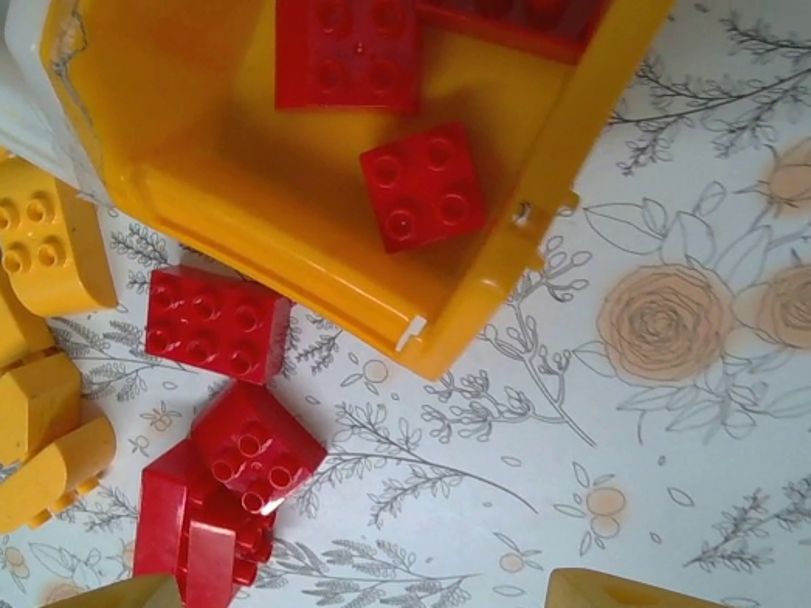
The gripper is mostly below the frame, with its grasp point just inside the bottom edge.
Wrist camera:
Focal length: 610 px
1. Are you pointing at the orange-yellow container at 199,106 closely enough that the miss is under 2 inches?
No
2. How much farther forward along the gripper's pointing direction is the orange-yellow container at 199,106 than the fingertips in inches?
Approx. 5.6 inches
